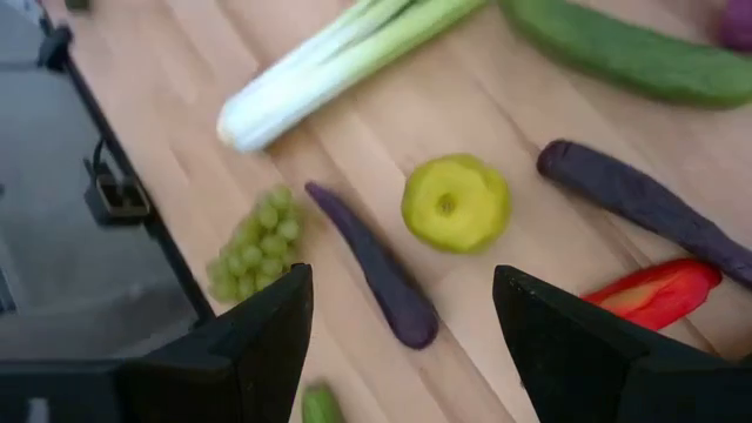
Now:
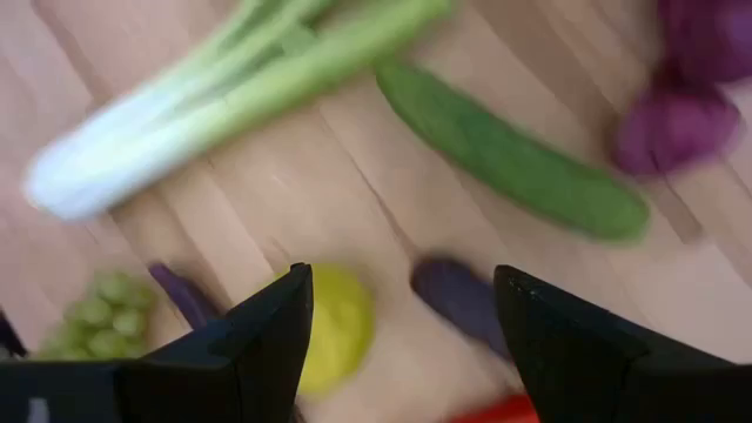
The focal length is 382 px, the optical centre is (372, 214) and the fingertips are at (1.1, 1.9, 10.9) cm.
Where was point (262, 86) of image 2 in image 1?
[407, 23]
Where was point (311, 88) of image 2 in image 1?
[448, 21]
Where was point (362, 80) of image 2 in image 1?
[482, 15]
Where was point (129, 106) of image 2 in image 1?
[298, 54]
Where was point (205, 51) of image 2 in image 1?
[357, 6]
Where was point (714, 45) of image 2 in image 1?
out of view
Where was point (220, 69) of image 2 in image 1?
[371, 17]
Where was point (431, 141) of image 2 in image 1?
[550, 46]
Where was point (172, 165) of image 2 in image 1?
[328, 97]
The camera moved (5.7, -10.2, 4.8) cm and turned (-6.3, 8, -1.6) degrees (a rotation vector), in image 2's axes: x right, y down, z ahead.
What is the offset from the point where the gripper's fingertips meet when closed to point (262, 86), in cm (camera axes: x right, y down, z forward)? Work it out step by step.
Match in image 1: (407, 23)
Lens distortion: small
Corrected for the turn = (407, 23) rotated by (6.3, -8, 1.6) degrees = (360, -31)
Shift in y = -31 - 86 = -117 px
Pixels from centre = -31 - 214 = -245 px
Depth = (focal length × move down - pixels from centre × move ahead) / shift = (382 × (-10.2) - (-245) × 4.8) / (-117) = (-3896.4 - (-1176)) / (-117) = -2720.4 / (-117) = 23.3 cm
Right of the camera = (x - centre x) × depth / focal length = (262 - 372) × 23.3 / 382 = -6.7 cm
Down from the camera = (y - centre y) × depth / focal length = (86 - 214) × 23.3 / 382 = -7.8 cm
Offset = (right, down, depth) - fingertips = (-6.7, -7.8, 23.3) - (1.1, 1.9, 10.9) = (-7.8, -9.7, 12.4) cm
Between the fingers? no
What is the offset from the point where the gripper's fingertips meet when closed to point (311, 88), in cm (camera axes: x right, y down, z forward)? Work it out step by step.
Match in image 1: (448, 21)
Lens distortion: small
Corrected for the turn = (448, 21) rotated by (6.3, -8, 1.6) degrees = (403, -29)
Shift in y = -29 - 88 = -117 px
Pixels from centre = -29 - 214 = -243 px
Depth = (focal length × move down - pixels from centre × move ahead) / shift = (382 × (-10.2) - (-243) × 4.8) / (-117) = (-3896.4 - (-1166.4)) / (-117) = -2730 / (-117) = 23.3 cm
Right of the camera = (x - centre x) × depth / focal length = (311 - 372) × 23.3 / 382 = -3.7 cm
Down from the camera = (y - centre y) × depth / focal length = (88 - 214) × 23.3 / 382 = -7.7 cm
Offset = (right, down, depth) - fingertips = (-3.7, -7.7, 23.3) - (1.1, 1.9, 10.9) = (-4.8, -9.6, 12.4) cm
Between the fingers? no
